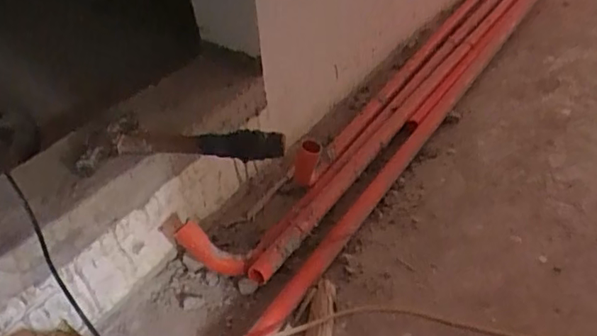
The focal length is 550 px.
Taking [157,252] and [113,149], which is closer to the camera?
[113,149]

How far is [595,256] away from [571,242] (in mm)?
44

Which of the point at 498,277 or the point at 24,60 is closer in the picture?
the point at 498,277

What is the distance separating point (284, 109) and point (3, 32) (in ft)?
1.869

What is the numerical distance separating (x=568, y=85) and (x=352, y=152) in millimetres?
726

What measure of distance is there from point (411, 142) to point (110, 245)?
70.6 cm

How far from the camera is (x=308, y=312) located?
2.576 ft

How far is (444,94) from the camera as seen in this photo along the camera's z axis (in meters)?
1.430

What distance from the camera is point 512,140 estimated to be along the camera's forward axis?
47.42 inches

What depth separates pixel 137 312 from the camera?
2.688 ft

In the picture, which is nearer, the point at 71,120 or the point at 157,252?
the point at 157,252

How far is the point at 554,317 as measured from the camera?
31.14 inches

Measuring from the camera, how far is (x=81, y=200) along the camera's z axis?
702mm

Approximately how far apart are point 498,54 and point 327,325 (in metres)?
1.198

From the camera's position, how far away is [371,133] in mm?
1250

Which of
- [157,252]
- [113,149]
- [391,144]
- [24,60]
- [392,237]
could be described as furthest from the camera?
[391,144]

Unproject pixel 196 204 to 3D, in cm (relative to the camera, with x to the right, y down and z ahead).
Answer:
(-16.9, 6.1, 90.8)

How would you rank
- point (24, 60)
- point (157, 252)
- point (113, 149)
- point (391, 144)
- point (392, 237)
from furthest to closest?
1. point (391, 144)
2. point (24, 60)
3. point (392, 237)
4. point (157, 252)
5. point (113, 149)

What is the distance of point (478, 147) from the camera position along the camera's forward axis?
1.186m

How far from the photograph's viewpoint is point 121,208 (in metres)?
0.755

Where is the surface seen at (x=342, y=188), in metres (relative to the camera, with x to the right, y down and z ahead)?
(0.084, 0.038, 1.040)

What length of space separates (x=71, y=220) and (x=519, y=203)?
2.553 feet

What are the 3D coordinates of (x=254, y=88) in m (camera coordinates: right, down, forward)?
(-0.076, -0.136, 0.942)
